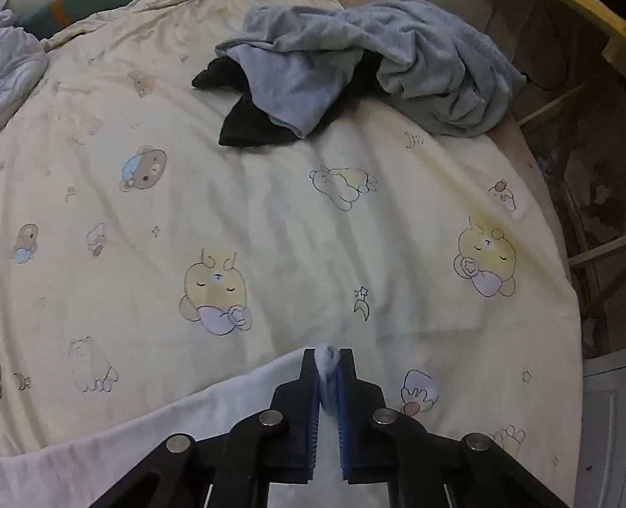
Query: Please estimate how far pixel (x=106, y=426) lies from pixel (x=313, y=123). Answer in cm. A rough figure will do. Number only.
Result: 29
Query: Who's farther from the camera here, the cartoon-print bedsheet @ (x=277, y=226) or pixel (x=339, y=91)?
Result: pixel (x=339, y=91)
Query: How far back from the lens is pixel (x=106, y=426) in cm? A rough figure will do. Number only.
Result: 15
Query: Estimate how far from the lens pixel (x=358, y=252) is. Answer in cm. A rough figure will do. Number only.
Result: 20
Query: I'd like to know the distance between the cartoon-print bedsheet @ (x=277, y=226) and pixel (x=358, y=252). Answer in cm. A rough figure will do. Number only.
Result: 6
Query: Range to pixel (x=246, y=54) in cm? A rough figure will do. Number only.
Result: 24
